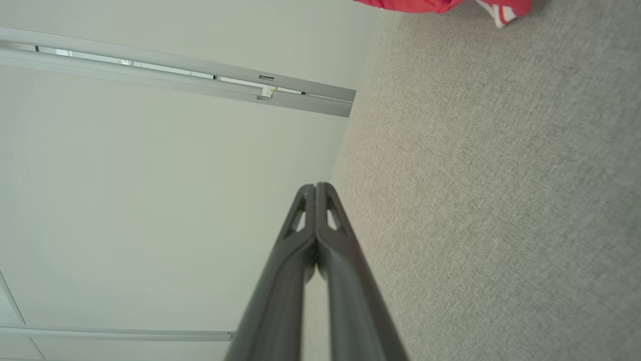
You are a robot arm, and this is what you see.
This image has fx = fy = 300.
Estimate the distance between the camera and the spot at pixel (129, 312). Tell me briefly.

Roughly 911mm.

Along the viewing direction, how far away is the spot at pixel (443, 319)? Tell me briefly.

About 203mm from the camera.

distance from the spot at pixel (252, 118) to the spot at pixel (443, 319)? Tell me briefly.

Best guess: 576mm.

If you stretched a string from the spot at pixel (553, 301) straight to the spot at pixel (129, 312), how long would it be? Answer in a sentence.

My estimate is 1106mm.

